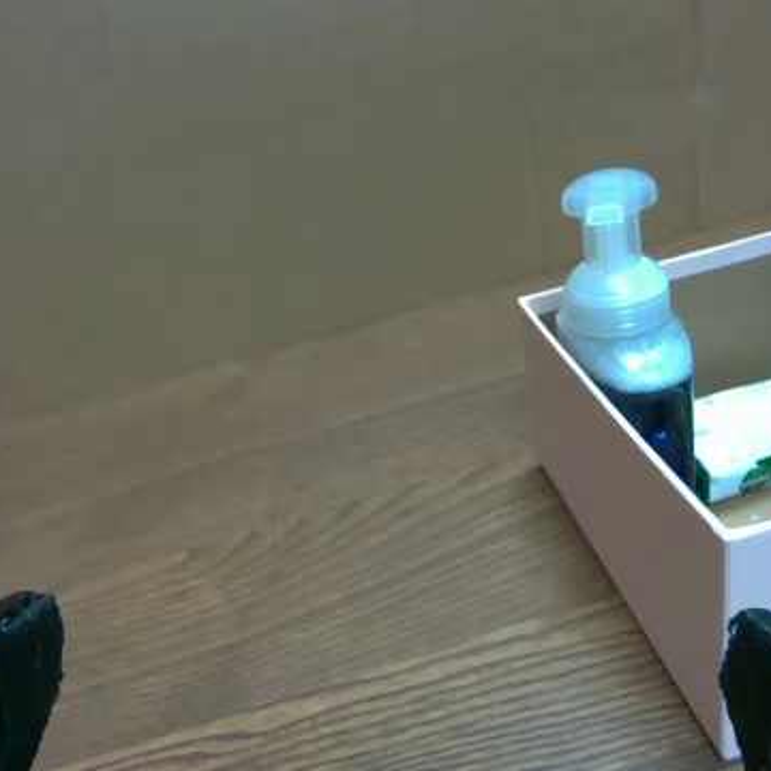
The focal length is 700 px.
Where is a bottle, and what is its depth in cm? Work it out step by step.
Pixel: (624, 335)
Edges: (565, 347), (680, 321)
Apparent size = sqrt((680 - 565)**2 + (347 - 321)**2) = 118 px
Actual size ~ 4.7 cm
Depth = focal length * actual size / apparent size = 700 * 4.7 / 118 = 27.9 cm
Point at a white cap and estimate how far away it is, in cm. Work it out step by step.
Pixel: (617, 281)
Edges: (615, 170), (615, 335)
Apparent size = 335 - 170 = 165 px
Actual size ~ 6.4 cm
Depth = focal length * actual size / apparent size = 700 * 6.4 / 165 = 27.2 cm
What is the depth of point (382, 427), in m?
0.467
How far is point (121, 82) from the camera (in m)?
0.493
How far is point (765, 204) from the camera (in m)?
0.634
